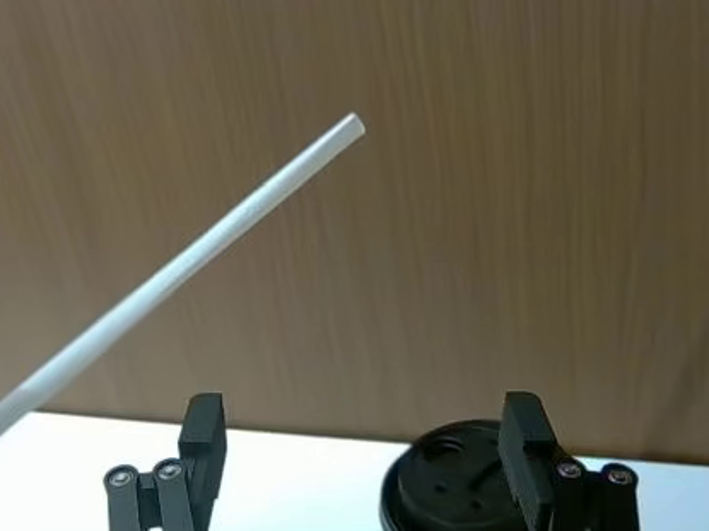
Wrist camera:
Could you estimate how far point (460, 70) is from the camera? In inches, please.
Looks like 14.6 inches.
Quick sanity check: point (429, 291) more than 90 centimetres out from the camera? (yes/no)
no
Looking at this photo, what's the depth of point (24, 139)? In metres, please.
About 0.481 metres.
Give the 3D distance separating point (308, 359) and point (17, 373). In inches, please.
About 11.6 inches.
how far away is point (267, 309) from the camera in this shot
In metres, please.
Maybe 0.479 metres.
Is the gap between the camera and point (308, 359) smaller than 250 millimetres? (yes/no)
no
